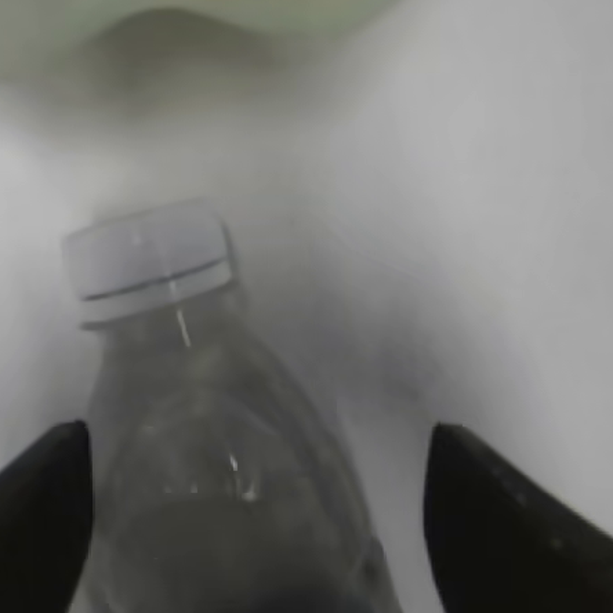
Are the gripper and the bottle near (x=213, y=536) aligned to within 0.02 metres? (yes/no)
No
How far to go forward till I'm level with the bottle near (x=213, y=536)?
0.028 metres ahead.
